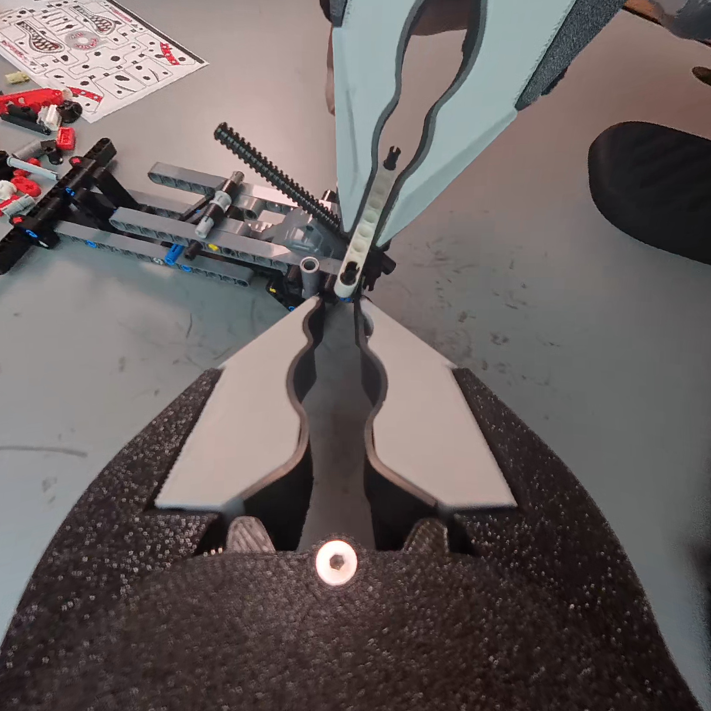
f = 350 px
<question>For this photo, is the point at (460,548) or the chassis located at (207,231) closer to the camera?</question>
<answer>The point at (460,548).</answer>
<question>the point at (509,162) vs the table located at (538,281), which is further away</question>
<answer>The point at (509,162).</answer>
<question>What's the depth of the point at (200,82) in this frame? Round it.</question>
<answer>25 centimetres.</answer>
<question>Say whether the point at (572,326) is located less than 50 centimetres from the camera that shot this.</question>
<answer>Yes.</answer>
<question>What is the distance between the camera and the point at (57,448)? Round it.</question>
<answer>15 centimetres.</answer>
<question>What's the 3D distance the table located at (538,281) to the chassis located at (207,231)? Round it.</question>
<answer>20 centimetres.</answer>
